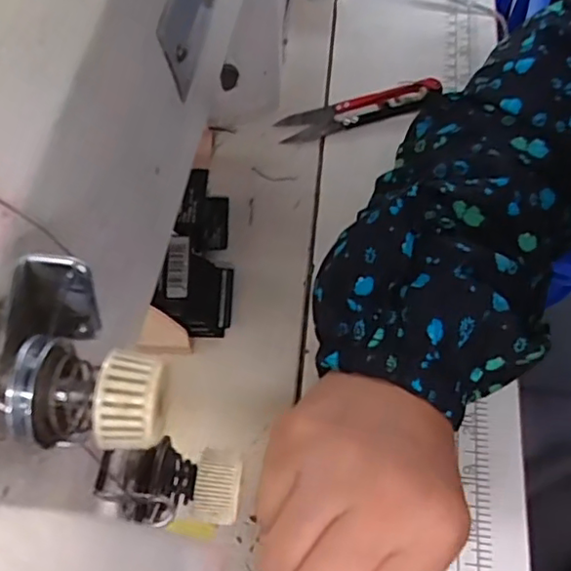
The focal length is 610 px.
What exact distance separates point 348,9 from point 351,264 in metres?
0.241

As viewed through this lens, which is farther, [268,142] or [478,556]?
[268,142]

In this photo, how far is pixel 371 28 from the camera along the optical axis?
428 millimetres

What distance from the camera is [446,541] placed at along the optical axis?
203 millimetres

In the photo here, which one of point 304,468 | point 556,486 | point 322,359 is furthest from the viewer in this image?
point 556,486

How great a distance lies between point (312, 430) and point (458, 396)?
0.074m

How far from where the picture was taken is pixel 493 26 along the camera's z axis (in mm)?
427

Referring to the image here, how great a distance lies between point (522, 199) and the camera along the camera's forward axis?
28.3 centimetres

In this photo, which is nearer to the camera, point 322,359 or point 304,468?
point 304,468

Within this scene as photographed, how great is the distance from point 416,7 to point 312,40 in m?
0.080

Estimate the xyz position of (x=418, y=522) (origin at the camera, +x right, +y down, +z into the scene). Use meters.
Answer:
(0.044, 0.079, 0.204)

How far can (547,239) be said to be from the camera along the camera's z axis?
0.298 m

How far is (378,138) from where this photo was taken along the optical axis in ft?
1.262

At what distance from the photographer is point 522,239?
291mm

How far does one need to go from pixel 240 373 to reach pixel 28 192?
21.8 cm

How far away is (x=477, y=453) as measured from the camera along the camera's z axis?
299mm

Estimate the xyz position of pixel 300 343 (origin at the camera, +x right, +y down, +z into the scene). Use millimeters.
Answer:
(8, 30, 323)

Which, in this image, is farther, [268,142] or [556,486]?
[556,486]

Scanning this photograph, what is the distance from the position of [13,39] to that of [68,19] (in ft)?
0.040

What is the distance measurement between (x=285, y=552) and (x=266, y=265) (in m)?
0.167

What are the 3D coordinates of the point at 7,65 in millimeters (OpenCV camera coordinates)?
(-50, -39, 110)

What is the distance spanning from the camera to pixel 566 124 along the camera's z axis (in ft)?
0.986

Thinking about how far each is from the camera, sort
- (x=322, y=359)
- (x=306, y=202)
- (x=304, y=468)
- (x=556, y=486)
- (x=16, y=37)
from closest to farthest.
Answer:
(x=16, y=37), (x=304, y=468), (x=322, y=359), (x=306, y=202), (x=556, y=486)
